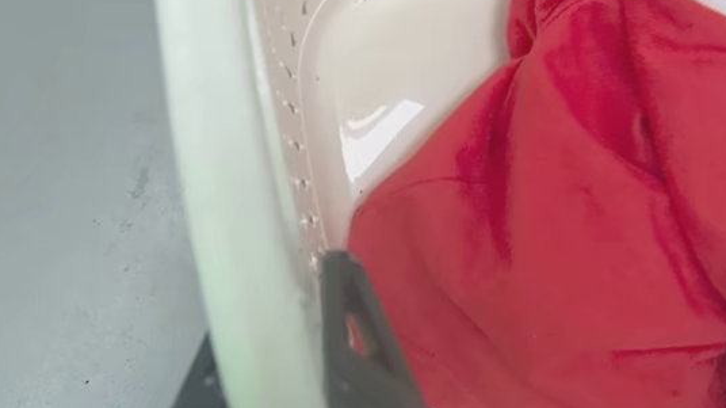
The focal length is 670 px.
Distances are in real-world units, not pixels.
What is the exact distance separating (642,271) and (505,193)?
0.05 m

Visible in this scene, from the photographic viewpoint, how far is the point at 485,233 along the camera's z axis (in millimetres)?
255

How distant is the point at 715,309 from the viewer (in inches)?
9.03

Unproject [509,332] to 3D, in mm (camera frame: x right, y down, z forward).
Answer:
(53, 47, 244)

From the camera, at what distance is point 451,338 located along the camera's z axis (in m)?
0.26

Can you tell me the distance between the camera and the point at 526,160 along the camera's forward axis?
244 millimetres

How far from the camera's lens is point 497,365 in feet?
0.83

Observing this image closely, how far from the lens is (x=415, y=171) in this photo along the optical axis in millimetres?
272

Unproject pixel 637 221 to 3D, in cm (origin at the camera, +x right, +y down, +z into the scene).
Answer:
(9.2, 0.6, 23.1)

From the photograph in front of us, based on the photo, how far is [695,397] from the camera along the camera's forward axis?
9.74 inches

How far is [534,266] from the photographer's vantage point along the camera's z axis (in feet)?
0.78

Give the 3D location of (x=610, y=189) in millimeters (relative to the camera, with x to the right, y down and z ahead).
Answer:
(84, -5, 233)

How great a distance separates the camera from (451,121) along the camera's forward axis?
0.28 meters
